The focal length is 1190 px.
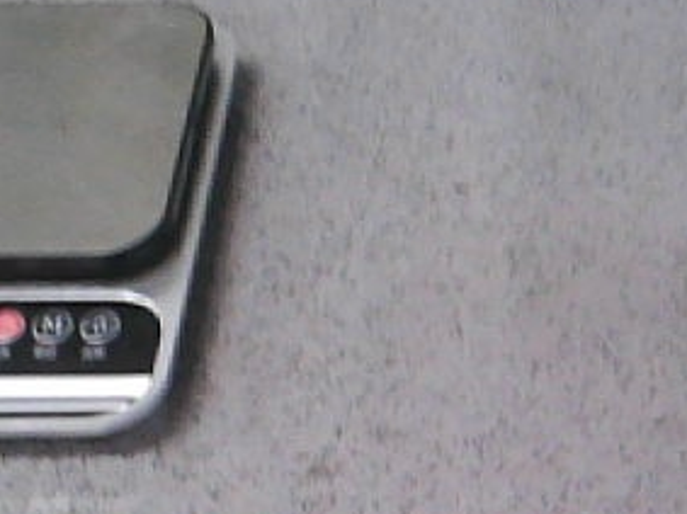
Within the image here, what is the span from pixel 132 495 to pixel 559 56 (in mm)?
255

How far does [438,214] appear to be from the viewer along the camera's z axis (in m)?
0.432

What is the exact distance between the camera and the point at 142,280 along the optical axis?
38.9 cm

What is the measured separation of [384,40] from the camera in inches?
20.20

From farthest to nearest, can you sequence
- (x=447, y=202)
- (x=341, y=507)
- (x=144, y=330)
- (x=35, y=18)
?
(x=35, y=18) → (x=447, y=202) → (x=144, y=330) → (x=341, y=507)

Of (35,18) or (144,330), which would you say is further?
(35,18)

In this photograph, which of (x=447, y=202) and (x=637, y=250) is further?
(x=447, y=202)

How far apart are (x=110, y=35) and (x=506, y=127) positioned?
0.152 m

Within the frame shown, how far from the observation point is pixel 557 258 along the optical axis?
41.2 centimetres

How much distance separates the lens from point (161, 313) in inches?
14.92

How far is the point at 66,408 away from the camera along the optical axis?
35.7cm

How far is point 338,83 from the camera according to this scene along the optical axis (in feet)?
1.617

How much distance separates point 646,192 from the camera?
1.413ft

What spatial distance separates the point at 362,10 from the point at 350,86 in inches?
2.13

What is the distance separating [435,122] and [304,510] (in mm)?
183

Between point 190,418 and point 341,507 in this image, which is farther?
point 190,418

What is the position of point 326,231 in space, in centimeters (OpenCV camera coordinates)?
(-0.6, -0.9, 43.1)

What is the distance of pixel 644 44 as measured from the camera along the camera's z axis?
1.629 feet

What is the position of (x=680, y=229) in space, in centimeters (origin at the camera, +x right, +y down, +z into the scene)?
(11.9, -1.0, 41.6)

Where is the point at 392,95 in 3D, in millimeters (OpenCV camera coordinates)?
(20, -64, 484)

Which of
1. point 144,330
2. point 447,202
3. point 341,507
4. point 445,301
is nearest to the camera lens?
point 341,507

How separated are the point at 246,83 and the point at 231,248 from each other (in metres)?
0.097
